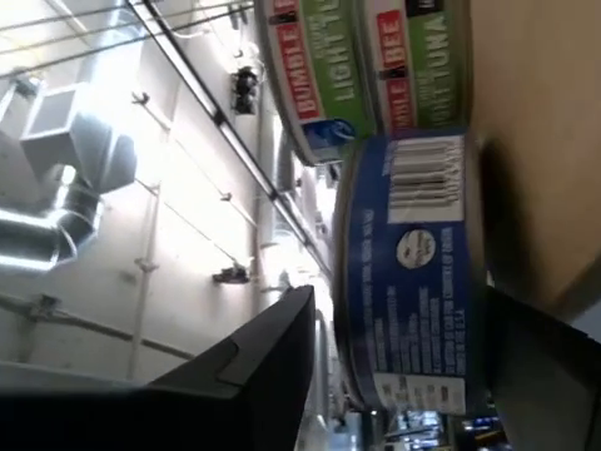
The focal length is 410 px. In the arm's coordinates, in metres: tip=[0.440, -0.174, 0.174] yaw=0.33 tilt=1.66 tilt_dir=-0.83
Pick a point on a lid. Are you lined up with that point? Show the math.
Lid: at (343, 312)
Where the gripper would land if lowered vertically: (519, 280)
Gap right in the image ≈ -0.008 m
Gap up in the image ≈ 0.009 m (measured parallel to the ground, though from here the point appears below the landing spot)
Image right, in the arm's axes = (cos(yaw), sin(yaw)) = (cos(0.33), sin(0.33)) = (0.946, 0.324)
Image up, in the arm's axes = (-sin(yaw), cos(yaw)) = (-0.324, 0.946)
Move = gap right × image right + gap up × image up = -0.008 × (0.946, 0.324) + 0.009 × (-0.324, 0.946) = (-0.010, 0.006) m
New position = tip + move = (0.440, -0.174) + (-0.010, 0.006) = (0.430, -0.168) m
Distance to move = √((-0.010)² + 0.006²) = 0.012 m
Lined up (within 0.02 m)? 0.012 < 0.02, so yes
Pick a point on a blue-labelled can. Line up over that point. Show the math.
Blue-labelled can: at (411, 276)
Where the gripper would land if lowered vertically: (519, 280)
Gap right in the image ≈ -0.015 m
Gap up in the image ≈ 0.006 m
Image right, in the arm's axes = (cos(yaw), sin(yaw)) = (cos(0.33), sin(0.33)) = (0.946, 0.324)
Image up, in the arm's axes = (-sin(yaw), cos(yaw)) = (-0.324, 0.946)
Move = gap right × image right + gap up × image up = -0.015 × (0.946, 0.324) + 0.006 × (-0.324, 0.946) = (-0.016, 0.001) m
New position = tip + move = (0.440, -0.174) + (-0.016, 0.001) = (0.424, -0.173) m
Distance to move = √((-0.016)² + 0.001²) = 0.016 m
Lined up before moving (within 0.02 m)? 0.016 < 0.02, so yes
